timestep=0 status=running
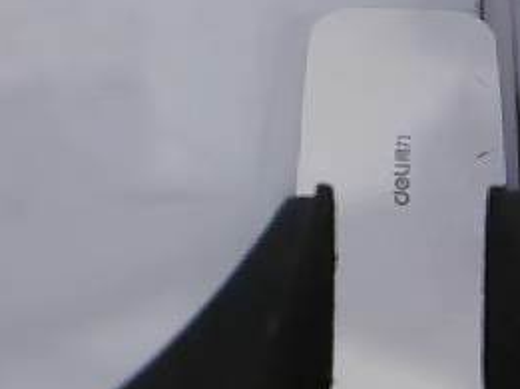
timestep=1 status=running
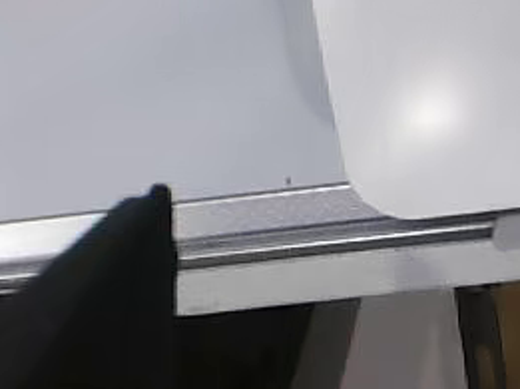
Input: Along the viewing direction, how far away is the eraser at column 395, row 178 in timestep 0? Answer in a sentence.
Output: The camera is 28.4 centimetres from the eraser at column 395, row 178 in timestep 0.
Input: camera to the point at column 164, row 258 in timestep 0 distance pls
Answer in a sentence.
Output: It's 31.8 centimetres away.
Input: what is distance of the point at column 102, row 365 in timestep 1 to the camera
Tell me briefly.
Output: 10.5 centimetres, roughly.
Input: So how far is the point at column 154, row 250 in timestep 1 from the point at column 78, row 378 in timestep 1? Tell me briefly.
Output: Approximately 2.3 centimetres.
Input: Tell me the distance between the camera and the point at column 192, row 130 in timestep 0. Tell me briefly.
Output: 33.6 centimetres, roughly.
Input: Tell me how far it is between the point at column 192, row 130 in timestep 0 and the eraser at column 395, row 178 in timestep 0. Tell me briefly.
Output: roughly 8.2 centimetres
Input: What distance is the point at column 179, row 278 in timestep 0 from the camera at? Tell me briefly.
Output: 31.5 centimetres or so.
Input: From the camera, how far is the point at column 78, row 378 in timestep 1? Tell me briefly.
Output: Roughly 9.8 centimetres from the viewpoint.
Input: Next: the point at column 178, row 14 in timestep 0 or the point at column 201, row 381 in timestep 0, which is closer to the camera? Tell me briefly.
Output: The point at column 201, row 381 in timestep 0, I think.
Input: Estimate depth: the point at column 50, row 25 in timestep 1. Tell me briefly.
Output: Depth: 25.9 centimetres.
